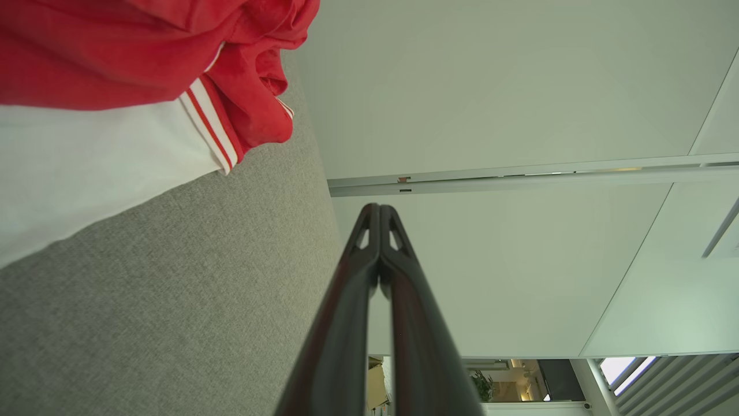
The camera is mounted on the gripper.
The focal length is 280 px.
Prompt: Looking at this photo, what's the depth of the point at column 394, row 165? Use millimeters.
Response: 715

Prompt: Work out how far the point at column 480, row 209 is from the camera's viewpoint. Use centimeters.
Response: 76.9

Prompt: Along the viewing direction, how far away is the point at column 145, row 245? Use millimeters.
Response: 131

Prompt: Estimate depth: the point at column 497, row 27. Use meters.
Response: 0.493

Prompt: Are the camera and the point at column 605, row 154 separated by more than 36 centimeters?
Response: Yep

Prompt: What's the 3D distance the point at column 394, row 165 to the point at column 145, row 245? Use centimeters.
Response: 62.0

